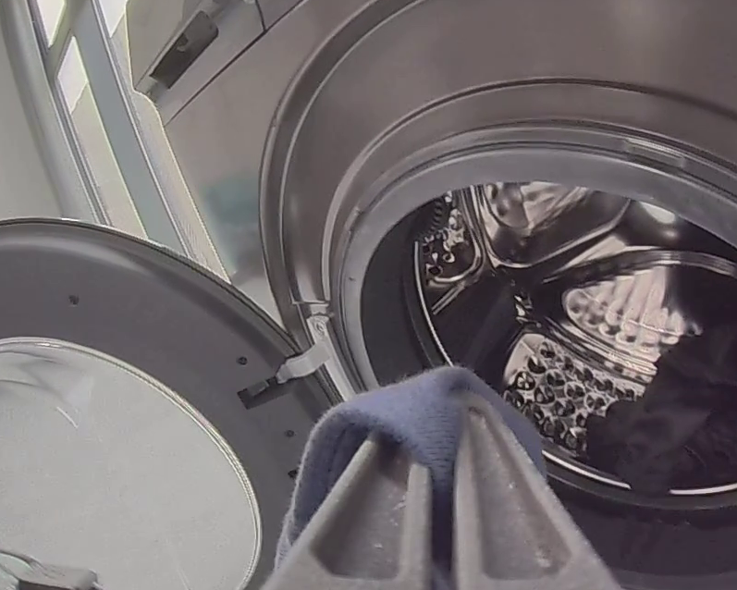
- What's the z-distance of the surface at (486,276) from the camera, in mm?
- 614 mm.
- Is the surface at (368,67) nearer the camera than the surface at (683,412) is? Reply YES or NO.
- YES
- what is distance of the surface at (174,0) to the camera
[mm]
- Roughly 271 mm from the viewpoint.
